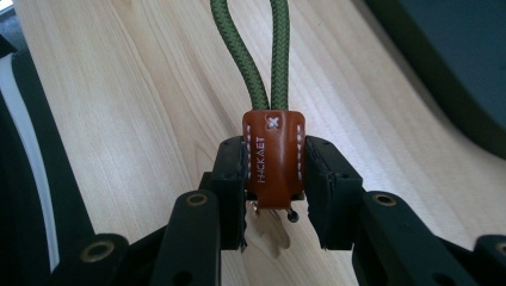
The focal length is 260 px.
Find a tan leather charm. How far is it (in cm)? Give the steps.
Pixel: (272, 128)
Opposite edges: (273, 110), (273, 207)
Span in the image = 207 - 110 = 97 px
True span ≈ 3.2 cm
Depth = focal length · true span / span in the image = 260 · 3.2 / 97 = 8.6 cm
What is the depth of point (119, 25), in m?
0.222
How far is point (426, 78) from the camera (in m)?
0.178
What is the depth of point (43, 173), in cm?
21.2
